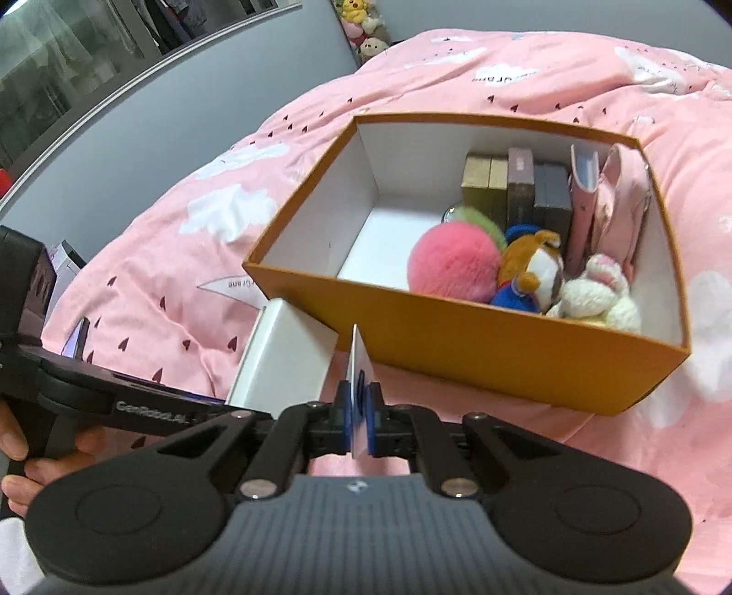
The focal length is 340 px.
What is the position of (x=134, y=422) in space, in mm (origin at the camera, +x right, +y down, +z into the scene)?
(-100, 49, 120)

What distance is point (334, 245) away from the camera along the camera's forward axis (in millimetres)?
346

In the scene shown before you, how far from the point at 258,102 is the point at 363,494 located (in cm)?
185.2

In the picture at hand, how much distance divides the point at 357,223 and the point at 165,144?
1321mm

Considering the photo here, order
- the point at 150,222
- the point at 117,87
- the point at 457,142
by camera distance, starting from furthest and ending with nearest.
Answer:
1. the point at 117,87
2. the point at 150,222
3. the point at 457,142

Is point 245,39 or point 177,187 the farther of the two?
point 245,39

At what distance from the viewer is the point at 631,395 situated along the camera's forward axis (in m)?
0.171

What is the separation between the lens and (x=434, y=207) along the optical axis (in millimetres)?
378

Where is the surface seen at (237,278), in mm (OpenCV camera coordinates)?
(-124, -30, 324)

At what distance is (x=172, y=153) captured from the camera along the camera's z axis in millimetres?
1222

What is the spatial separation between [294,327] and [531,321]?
0.524 ft

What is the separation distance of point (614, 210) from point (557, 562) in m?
0.261

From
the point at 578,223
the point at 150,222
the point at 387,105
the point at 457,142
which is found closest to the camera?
the point at 578,223

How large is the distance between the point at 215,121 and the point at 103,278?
1.381 m

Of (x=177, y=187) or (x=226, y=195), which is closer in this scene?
(x=226, y=195)

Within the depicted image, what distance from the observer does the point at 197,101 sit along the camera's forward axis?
1211 mm

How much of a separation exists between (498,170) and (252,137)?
1.997 ft

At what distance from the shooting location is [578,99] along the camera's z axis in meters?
0.411

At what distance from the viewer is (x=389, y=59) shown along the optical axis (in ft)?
2.711

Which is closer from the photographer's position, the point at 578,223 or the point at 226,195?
the point at 578,223

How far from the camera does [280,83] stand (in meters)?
1.508

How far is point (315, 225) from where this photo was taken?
311mm

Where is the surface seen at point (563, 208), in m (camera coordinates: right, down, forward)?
(0.164, -0.083, 0.235)
